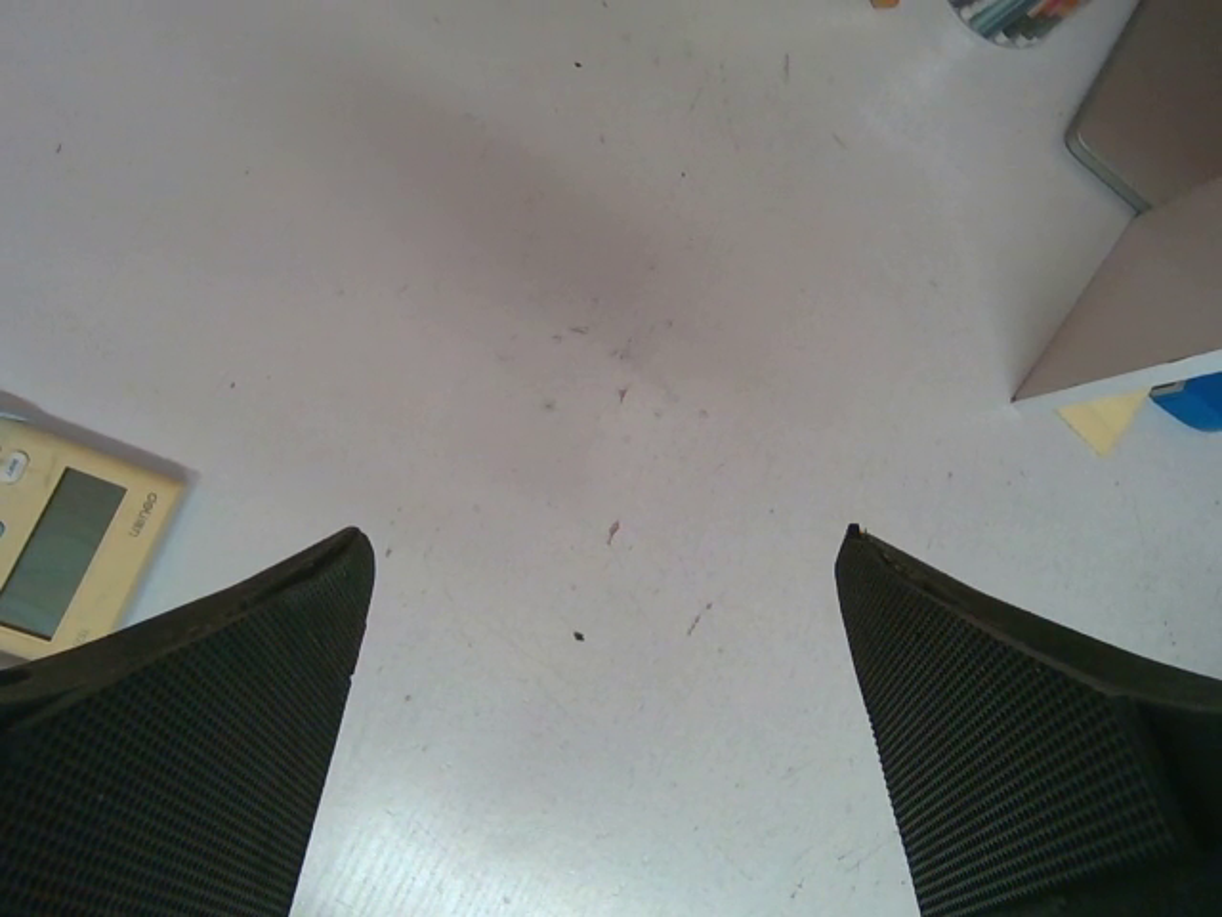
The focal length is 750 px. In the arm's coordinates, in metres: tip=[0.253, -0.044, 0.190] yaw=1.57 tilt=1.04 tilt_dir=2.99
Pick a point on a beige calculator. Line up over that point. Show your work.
Beige calculator: at (86, 514)
Where the gripper would land: (501, 556)
Error right in the picture: about -0.157 m
Error up in the picture: about 0.015 m
Picture right, in the arm's axes = (cos(yaw), sin(yaw)) = (cos(1.57), sin(1.57)) = (0.001, 1.000)
Picture up, in the arm's axes = (-sin(yaw), cos(yaw)) = (-1.000, 0.001)
Move = error right * picture right + error up * picture up = -0.157 * (0.001, 1.000) + 0.015 * (-1.000, 0.001) = (-0.015, -0.157) m
Goal = tip + move = (0.253, -0.044) + (-0.015, -0.157) = (0.238, -0.201) m
Length of the move = sqrt((-0.015)^2 + (-0.157)^2) = 0.158 m
Lined up before moving (within 0.02 m)? 0.158 >= 0.02, so no
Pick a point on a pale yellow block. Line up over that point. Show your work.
Pale yellow block: at (1100, 421)
Where the gripper would land: (501, 556)
Error right in the picture: about 0.321 m
Error up in the picture: about 0.072 m
Picture right, in the arm's axes = (cos(yaw), sin(yaw)) = (cos(1.57), sin(1.57)) = (0.001, 1.000)
Picture up, in the arm's axes = (-sin(yaw), cos(yaw)) = (-1.000, 0.001)
Move = error right * picture right + error up * picture up = 0.321 * (0.001, 1.000) + 0.072 * (-1.000, 0.001) = (-0.072, 0.321) m
Goal = tip + move = (0.253, -0.044) + (-0.072, 0.321) = (0.181, 0.277) m
Length of the move = sqrt((-0.072)^2 + 0.321^2) = 0.329 m
Lined up before moving (within 0.02 m)? 0.329 >= 0.02, so no
